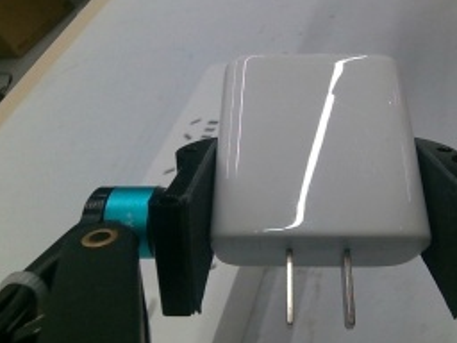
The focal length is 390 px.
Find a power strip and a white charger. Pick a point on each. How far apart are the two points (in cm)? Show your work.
Power strip: pixel (195, 340), depth ≈ 17.2 cm
White charger: pixel (318, 204), depth ≈ 8.8 cm
Offset in the image plane ≈ 8.3 cm
Depth offset = 17.2 - 8.8 = 8.4 cm
Total distance = √(offset in the image plane² + depth offset²) = √(8.3² + 8.4²) = 11.8 cm
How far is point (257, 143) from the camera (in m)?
0.097
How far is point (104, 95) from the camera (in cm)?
37.9
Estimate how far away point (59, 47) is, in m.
0.486
